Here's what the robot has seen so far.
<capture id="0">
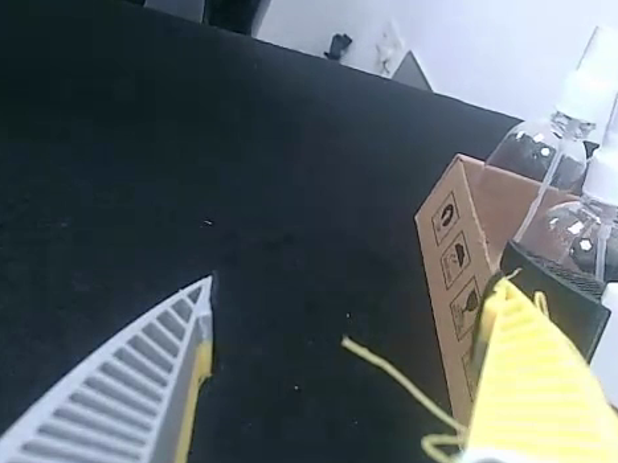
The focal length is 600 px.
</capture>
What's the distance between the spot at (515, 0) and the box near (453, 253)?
About 1.001 metres, straight-line.

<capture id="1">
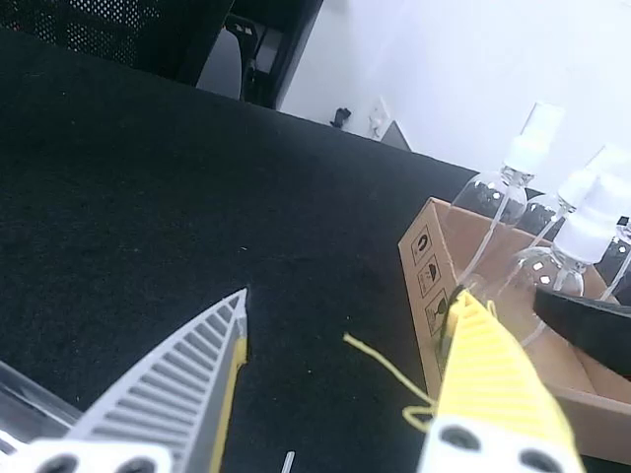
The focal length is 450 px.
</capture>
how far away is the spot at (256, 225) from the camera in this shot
The depth is 0.333 metres.

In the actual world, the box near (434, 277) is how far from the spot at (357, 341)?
Around 0.069 metres.

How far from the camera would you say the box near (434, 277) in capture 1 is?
Looks like 0.303 metres.

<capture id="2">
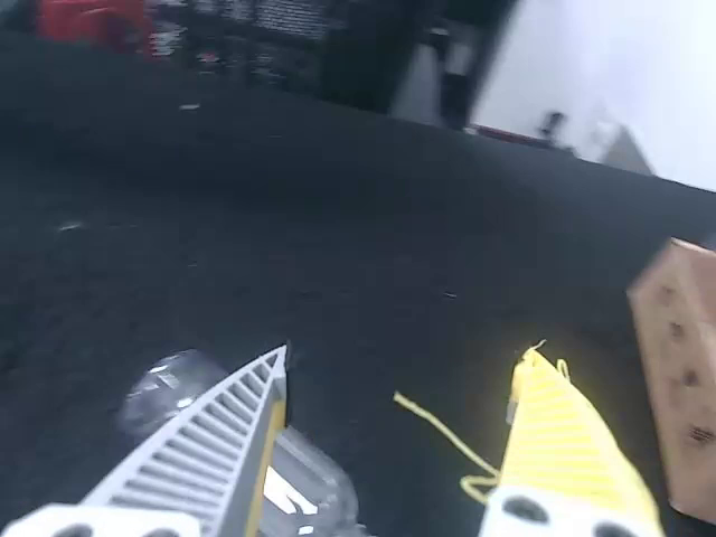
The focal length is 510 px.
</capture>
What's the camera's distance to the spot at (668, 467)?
0.264 metres.

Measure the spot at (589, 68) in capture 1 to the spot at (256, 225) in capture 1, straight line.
I get 0.833 metres.

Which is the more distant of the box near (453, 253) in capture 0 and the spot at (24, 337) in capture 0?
The box near (453, 253) in capture 0, by depth.

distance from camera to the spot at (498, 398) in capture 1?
It's about 0.088 metres away.

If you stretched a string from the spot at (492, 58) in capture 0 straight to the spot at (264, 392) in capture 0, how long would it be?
Roughly 1.109 metres in a straight line.

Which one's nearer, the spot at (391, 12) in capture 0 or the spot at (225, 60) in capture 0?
It's the spot at (225, 60) in capture 0.

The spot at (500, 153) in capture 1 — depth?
It's about 1.049 metres away.

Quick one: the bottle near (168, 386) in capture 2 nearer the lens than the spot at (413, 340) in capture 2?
yes

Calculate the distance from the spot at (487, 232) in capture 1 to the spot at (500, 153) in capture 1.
About 0.814 metres, straight-line.

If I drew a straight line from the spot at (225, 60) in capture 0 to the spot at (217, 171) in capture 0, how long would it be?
About 0.129 metres apart.

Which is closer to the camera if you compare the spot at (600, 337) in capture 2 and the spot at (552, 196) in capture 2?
That would be the spot at (600, 337) in capture 2.

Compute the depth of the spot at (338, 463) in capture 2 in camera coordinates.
The spot at (338, 463) in capture 2 sits about 0.236 metres away.

